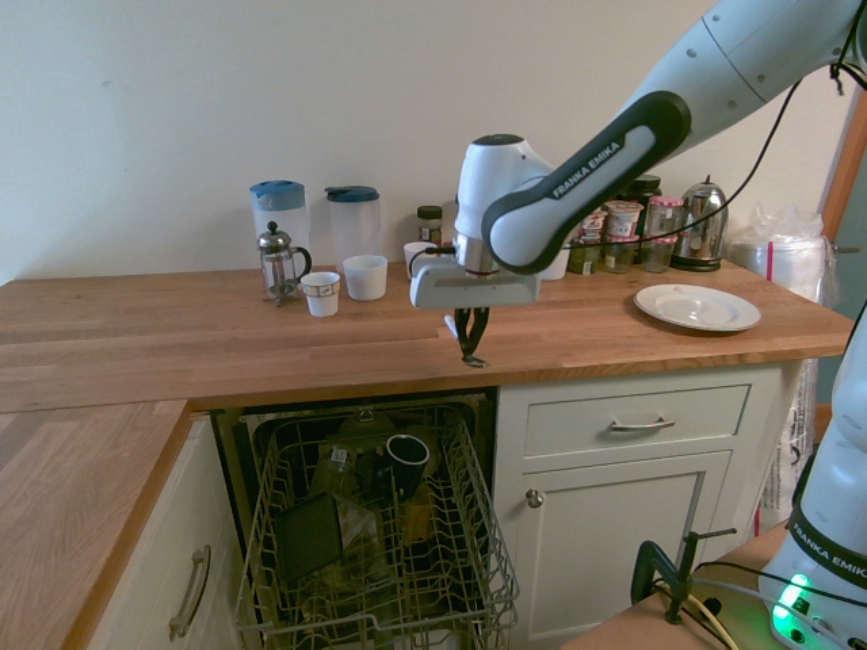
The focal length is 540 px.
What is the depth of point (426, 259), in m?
0.781
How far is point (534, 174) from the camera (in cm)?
68.8
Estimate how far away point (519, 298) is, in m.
0.836
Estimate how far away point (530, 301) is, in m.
0.843
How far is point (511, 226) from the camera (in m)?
0.613
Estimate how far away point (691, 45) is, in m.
0.523
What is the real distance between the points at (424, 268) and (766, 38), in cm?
45.9
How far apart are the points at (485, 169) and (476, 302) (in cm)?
21.1
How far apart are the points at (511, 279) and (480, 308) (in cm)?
6.6
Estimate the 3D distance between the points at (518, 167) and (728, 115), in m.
0.239
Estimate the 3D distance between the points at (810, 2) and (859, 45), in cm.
7.2
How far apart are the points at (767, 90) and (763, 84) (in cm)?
0.9
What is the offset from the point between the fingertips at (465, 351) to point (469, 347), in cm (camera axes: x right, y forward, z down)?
0.6, -1.7, -0.7
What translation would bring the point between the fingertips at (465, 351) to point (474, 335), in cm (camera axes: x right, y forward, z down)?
1.3, -3.1, -2.7
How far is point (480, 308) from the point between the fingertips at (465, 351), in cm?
9.4
